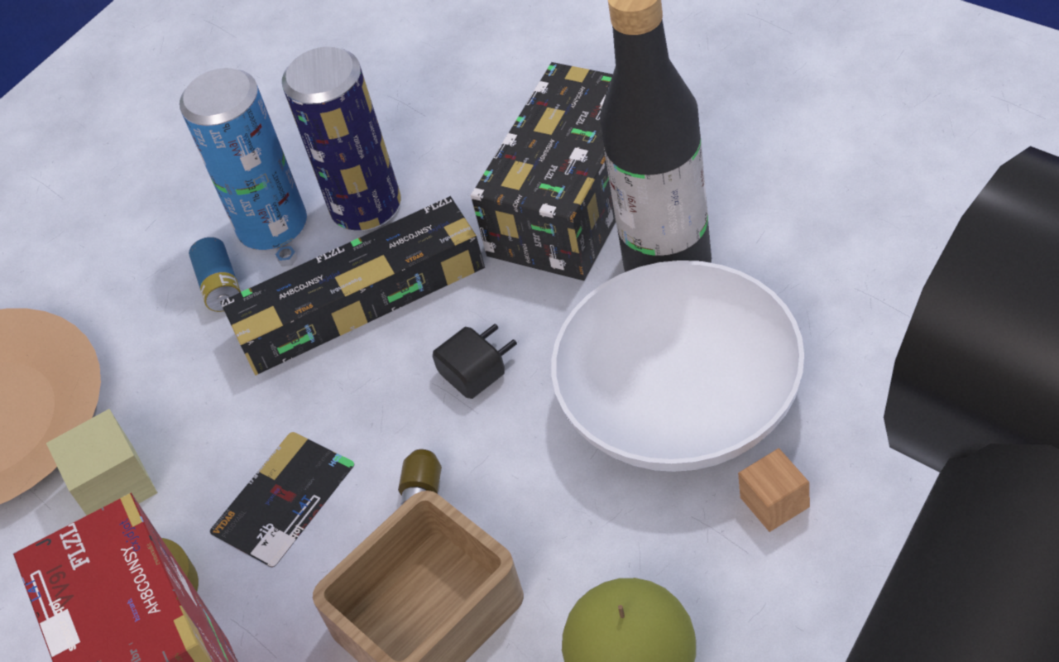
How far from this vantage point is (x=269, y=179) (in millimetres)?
1064

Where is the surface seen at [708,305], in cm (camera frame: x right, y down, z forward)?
(11.5, -1.6, 100.3)

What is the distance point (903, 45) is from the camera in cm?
114.6

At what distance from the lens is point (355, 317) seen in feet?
3.442

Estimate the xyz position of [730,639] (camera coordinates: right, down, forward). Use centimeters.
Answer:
(11.3, 17.3, 87.6)

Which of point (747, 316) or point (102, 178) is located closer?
point (747, 316)

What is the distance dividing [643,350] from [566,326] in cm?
5.9

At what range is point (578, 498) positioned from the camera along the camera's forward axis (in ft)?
3.111

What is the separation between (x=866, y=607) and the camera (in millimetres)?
875

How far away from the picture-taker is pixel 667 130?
924mm

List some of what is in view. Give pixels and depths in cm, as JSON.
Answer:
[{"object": "plug", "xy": [419, 473], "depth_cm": 94.8}, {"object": "can", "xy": [244, 158], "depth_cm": 104.0}]

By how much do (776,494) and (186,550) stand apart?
365 millimetres

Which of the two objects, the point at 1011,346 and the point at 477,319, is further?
the point at 477,319

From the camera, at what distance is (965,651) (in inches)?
16.43

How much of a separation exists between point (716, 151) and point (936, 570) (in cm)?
70.5

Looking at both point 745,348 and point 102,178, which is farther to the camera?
point 102,178

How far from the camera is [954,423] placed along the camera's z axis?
438mm

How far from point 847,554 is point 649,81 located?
297mm
